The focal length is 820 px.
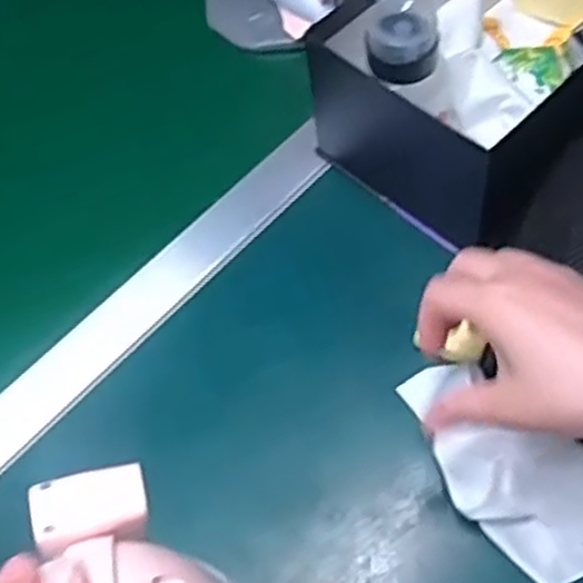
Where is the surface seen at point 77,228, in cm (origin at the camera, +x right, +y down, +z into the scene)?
(-23.5, -7.0, 91.7)

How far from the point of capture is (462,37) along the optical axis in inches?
22.50

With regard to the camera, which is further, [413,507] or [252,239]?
[252,239]

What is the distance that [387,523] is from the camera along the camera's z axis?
455mm

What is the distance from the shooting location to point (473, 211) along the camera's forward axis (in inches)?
19.29

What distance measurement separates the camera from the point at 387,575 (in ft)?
1.442

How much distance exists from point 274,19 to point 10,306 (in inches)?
17.16

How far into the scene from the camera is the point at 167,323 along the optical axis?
1.770ft

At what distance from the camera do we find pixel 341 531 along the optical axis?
0.457 m

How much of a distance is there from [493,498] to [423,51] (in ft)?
0.853

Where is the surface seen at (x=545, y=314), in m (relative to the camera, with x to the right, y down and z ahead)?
(0.111, 0.010, 0.352)

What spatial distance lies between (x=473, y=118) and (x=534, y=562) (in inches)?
11.16

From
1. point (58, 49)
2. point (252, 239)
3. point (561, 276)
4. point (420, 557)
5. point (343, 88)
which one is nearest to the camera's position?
point (561, 276)

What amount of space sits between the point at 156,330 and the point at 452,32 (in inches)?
11.45

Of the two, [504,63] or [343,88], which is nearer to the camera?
[343,88]

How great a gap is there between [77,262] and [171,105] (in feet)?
0.663

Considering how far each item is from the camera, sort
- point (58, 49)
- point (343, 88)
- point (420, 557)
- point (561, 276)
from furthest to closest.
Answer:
1. point (58, 49)
2. point (343, 88)
3. point (420, 557)
4. point (561, 276)

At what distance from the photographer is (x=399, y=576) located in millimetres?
439

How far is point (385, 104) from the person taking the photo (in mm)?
488

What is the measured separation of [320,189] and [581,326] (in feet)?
0.868

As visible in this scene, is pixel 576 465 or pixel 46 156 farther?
pixel 46 156

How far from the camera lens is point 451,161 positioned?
473 mm

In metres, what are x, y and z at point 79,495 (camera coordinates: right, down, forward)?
(-0.067, 0.065, 0.266)
